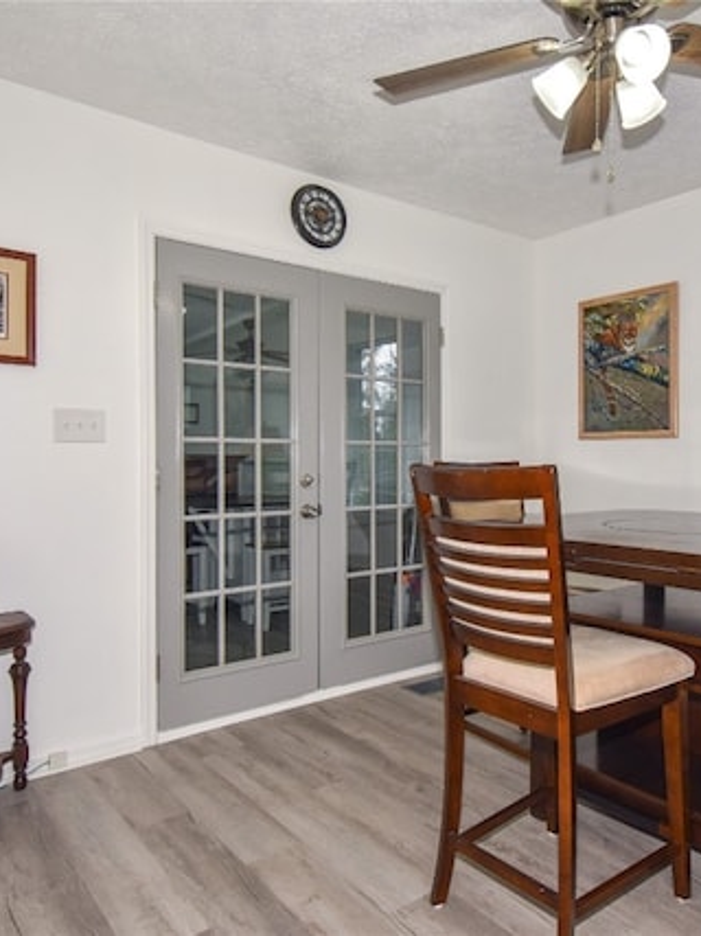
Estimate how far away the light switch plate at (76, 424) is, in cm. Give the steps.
Edge pixels: (52, 426), (105, 426)
Actual span ≈ 20.2 cm
Apparent span = 105 - 52 = 53 px
Focal length ≈ 710 px
Distance from the camera = focal length × actual span / apparent span = 710 × 20.2 / 53 = 270.6 cm
